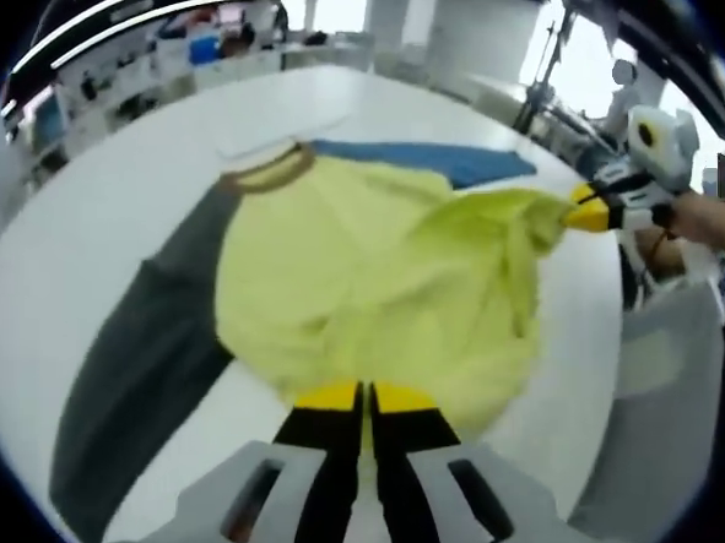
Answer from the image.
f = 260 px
Of pixel [276, 117] and the yellow garment at pixel [366, 280], the shallower in depth is the yellow garment at pixel [366, 280].
Of pixel [445, 488] and pixel [391, 251], the one nearer the lens is pixel [445, 488].
The camera is separated from pixel [228, 81] by 58.6 in.
From the lens, pixel [324, 308] is about 7.5 in away.
The distance from the camera to pixel [330, 66] comes out to 33.9 in.
Pixel [318, 221] appears at a camera distance of 9.9 in.
